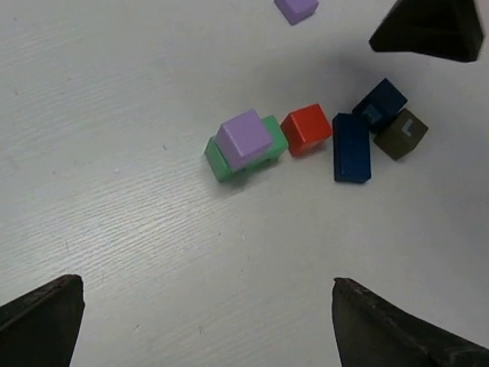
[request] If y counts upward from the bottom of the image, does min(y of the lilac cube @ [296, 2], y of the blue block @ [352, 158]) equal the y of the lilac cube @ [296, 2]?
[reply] no
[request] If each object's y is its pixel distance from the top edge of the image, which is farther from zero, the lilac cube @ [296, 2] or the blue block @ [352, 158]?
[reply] the blue block
